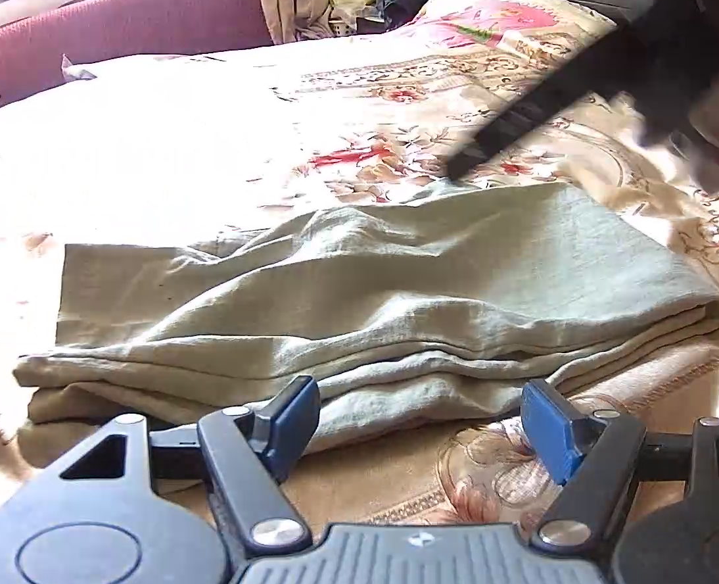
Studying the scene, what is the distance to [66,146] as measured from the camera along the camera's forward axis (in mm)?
601

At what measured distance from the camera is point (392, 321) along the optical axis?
225mm

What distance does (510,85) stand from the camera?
81.4cm

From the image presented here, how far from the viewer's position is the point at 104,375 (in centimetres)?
18.6

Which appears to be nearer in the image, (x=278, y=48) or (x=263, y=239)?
(x=263, y=239)

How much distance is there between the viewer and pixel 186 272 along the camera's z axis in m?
0.277

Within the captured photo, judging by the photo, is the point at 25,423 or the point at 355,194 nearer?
the point at 25,423

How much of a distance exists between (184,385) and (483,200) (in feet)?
0.730

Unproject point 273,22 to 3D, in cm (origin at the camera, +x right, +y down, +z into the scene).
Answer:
(-42.9, -123.0, 200.5)

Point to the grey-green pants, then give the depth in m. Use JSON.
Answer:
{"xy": [349, 303], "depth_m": 0.255}

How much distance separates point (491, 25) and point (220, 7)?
147.5 cm

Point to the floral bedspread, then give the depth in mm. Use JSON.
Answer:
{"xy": [218, 145], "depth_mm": 571}

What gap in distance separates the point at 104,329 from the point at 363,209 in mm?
176

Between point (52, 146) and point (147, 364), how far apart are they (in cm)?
59.9

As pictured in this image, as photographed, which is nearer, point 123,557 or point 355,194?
point 123,557

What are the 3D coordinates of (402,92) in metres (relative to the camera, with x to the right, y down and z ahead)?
(0.066, -0.331, 0.768)

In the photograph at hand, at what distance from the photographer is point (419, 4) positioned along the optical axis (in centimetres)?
155.1

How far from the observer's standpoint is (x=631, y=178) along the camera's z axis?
1.475 ft

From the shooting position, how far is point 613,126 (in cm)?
63.3
